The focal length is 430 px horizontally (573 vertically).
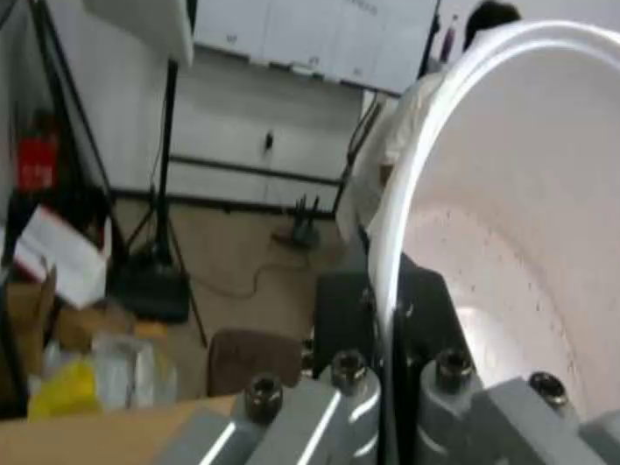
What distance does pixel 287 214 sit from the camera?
10.459 feet

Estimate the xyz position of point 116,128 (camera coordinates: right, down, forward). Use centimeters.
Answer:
(-113.4, -45.8, 259.2)

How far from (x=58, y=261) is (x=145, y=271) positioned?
50.3 centimetres

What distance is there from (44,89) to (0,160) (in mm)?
814

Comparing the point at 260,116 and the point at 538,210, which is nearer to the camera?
the point at 538,210

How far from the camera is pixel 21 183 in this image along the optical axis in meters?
2.087

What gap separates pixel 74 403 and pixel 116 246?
0.986 metres

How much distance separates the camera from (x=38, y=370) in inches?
53.75

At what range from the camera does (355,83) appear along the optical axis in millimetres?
2849

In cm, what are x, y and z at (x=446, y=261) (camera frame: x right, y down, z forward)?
(7.0, 1.1, 21.2)

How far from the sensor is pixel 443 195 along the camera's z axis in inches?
8.24

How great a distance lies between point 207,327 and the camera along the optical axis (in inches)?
81.43

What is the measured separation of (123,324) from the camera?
1.674 metres

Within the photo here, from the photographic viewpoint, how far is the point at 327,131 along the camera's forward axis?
10.173 feet

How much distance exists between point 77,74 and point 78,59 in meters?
0.061

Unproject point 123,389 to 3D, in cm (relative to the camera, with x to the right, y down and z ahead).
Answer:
(-63.4, 40.4, 146.8)

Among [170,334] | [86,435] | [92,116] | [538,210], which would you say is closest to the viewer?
[538,210]

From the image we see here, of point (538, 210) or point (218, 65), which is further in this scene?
point (218, 65)

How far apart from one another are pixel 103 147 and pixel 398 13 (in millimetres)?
1934

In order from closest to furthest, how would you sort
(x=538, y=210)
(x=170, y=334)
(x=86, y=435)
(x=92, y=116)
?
(x=538, y=210), (x=86, y=435), (x=170, y=334), (x=92, y=116)

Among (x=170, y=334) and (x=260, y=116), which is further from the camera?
(x=260, y=116)

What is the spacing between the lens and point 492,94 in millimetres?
176

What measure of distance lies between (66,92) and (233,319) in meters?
1.303
